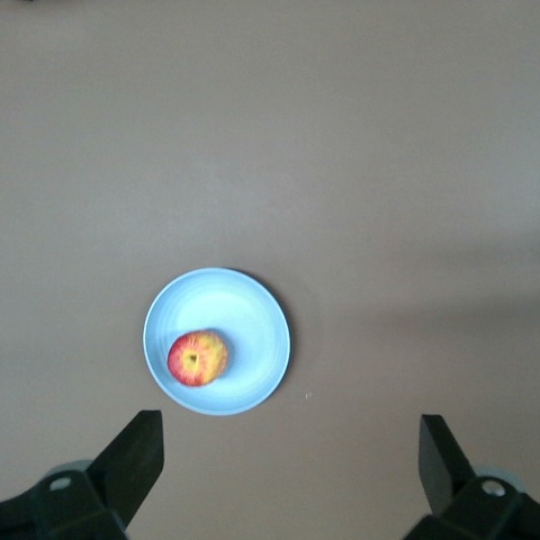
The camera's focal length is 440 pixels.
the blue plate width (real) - 19.9 centimeters.
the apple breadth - 7.4 centimeters.
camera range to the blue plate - 59.3 centimeters.
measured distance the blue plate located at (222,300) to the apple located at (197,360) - 9.0 centimeters.
